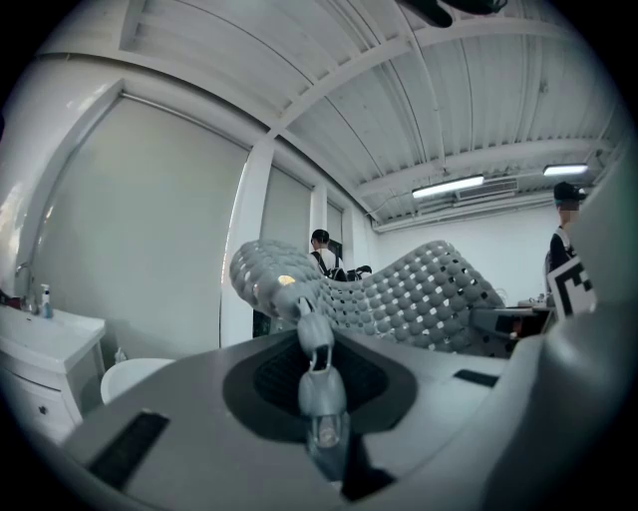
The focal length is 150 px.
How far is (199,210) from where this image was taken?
0.969 m

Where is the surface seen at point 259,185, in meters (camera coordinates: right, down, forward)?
(-0.568, -0.653, 1.258)

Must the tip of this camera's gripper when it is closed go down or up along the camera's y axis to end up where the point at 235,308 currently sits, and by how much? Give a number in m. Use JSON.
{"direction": "down", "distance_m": 0.348}

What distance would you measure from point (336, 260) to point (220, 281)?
40.16 inches

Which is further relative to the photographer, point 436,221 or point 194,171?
point 436,221

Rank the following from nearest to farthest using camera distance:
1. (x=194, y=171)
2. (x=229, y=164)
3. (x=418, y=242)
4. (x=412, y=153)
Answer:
(x=194, y=171)
(x=229, y=164)
(x=412, y=153)
(x=418, y=242)

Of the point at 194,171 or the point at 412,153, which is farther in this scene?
the point at 412,153

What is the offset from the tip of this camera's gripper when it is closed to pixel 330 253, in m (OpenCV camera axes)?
(0.082, -0.075, 1.274)

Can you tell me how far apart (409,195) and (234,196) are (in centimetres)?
295.2

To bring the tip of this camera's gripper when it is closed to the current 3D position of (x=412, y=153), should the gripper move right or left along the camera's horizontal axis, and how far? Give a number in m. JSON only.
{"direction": "right", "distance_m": 1.267}

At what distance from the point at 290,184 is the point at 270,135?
0.620 meters

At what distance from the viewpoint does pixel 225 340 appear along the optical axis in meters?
0.917

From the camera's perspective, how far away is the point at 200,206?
976 mm

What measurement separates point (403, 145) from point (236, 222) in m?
2.176

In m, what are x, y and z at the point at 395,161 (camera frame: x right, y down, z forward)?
(1.096, -1.389, 1.857)

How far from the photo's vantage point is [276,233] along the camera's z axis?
1.541 meters

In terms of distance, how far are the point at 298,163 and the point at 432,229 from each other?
3.141 metres

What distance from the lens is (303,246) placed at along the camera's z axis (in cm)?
182.9

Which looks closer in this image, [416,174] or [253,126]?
[253,126]

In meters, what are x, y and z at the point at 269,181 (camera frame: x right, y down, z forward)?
(-0.571, -0.829, 1.520)

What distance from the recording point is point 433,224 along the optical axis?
9.617 ft

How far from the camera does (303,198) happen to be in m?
1.915

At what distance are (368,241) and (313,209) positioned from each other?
154.4 centimetres

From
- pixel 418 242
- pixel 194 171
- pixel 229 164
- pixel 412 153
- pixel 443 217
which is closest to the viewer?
pixel 194 171

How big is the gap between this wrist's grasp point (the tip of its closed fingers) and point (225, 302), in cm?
118.0

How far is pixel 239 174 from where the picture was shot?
1.252m

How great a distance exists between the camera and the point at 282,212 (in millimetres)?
1627
